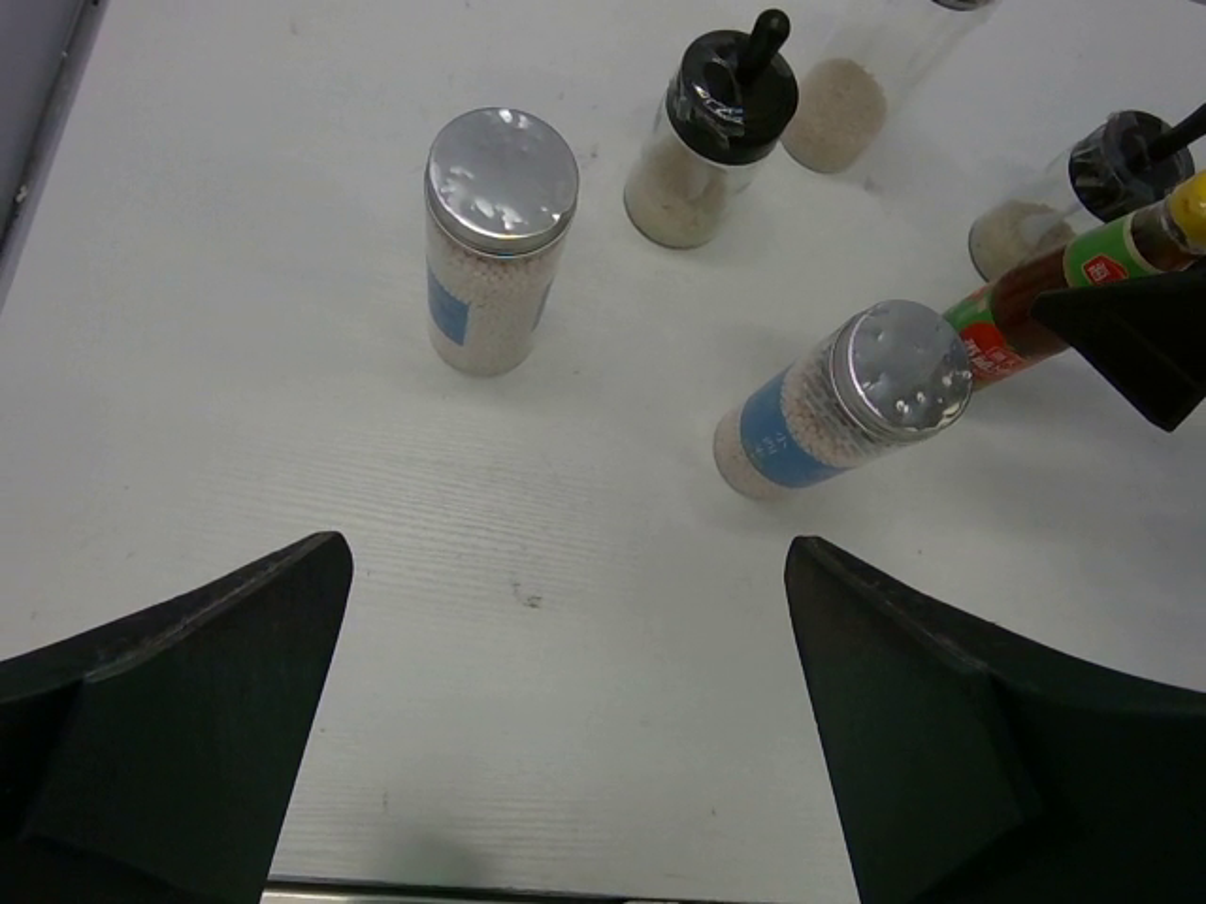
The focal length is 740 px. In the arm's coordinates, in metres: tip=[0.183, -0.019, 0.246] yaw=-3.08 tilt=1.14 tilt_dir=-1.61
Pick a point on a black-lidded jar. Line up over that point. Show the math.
Black-lidded jar: pixel (726, 112)
Where the gripper would land: (485, 607)
Gap right in the image: about 0.095 m
Gap up in the image: about 0.223 m
Image right, in the arm's axes = (cos(yaw), sin(yaw)) = (cos(-3.08), sin(-3.08)) = (-0.998, -0.062)
Image up, in the arm's axes = (-sin(yaw), cos(yaw)) = (0.062, -0.998)
Move = gap right * image right + gap up * image up = 0.095 * (-0.998, -0.062) + 0.223 * (0.062, -0.998) = (-0.081, -0.228) m
New position = tip + move = (0.183, -0.019) + (-0.081, -0.228) = (0.102, -0.247) m
Distance to move = sqrt((-0.081)^2 + (-0.228)^2) = 0.242 m
Already lined up (within 0.02 m)? 0.242 >= 0.02, so no
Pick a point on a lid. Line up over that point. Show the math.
Lid: pixel (500, 179)
Where the gripper would land: (485, 607)
Gap right in the image: about -0.011 m, after correcting for the viewing angle (in raw pixels, the point is right of the landing spot)
Gap up in the image: about 0.144 m
Image right, in the arm's axes = (cos(yaw), sin(yaw)) = (cos(-3.08), sin(-3.08)) = (-0.998, -0.062)
Image up, in the arm's axes = (-sin(yaw), cos(yaw)) = (0.062, -0.998)
Move = gap right * image right + gap up * image up = -0.011 * (-0.998, -0.062) + 0.144 * (0.062, -0.998) = (0.020, -0.143) m
New position = tip + move = (0.183, -0.019) + (0.020, -0.143) = (0.203, -0.162) m
Distance to move = sqrt(0.020^2 + (-0.143)^2) = 0.144 m
Already lined up (within 0.02 m)? 0.144 >= 0.02, so no
